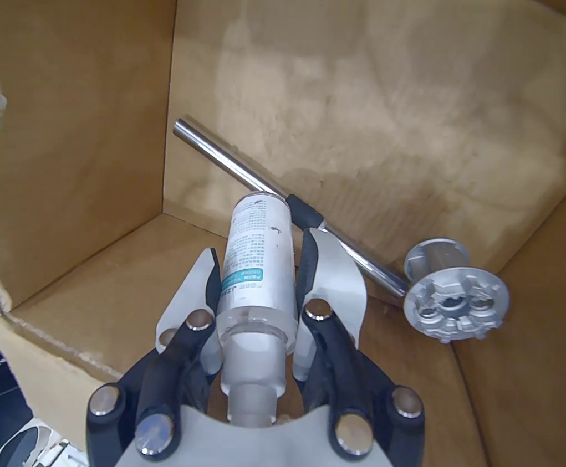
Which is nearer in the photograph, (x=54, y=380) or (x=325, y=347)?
(x=325, y=347)

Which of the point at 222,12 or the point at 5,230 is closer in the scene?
the point at 5,230

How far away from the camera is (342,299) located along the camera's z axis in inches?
3.89

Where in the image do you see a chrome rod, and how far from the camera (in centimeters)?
(230, 160), 20.9 centimeters

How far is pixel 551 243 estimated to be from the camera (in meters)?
0.176

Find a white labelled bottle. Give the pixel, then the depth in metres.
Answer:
[253,279], 0.110 metres

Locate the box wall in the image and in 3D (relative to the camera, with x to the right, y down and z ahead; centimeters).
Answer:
[364,85], at (5.3, -9.6, 17.7)

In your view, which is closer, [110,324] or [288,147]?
[110,324]

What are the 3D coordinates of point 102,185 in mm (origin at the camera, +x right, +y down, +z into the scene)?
(-123, -32, 177)

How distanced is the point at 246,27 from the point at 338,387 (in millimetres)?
212

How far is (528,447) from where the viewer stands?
136 millimetres

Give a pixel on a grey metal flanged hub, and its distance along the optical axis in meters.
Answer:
[455, 296], 0.165 meters

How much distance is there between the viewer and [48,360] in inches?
5.15

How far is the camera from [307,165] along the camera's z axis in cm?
20.9

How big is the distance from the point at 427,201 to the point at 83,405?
253 millimetres

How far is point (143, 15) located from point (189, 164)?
10.7cm

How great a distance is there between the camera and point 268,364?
0.092 m

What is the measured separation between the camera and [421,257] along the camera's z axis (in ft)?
0.698

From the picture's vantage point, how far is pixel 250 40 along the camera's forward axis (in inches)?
7.09

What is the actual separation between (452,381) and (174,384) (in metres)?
0.207

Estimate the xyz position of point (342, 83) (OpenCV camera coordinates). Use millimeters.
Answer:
(39, -99, 180)
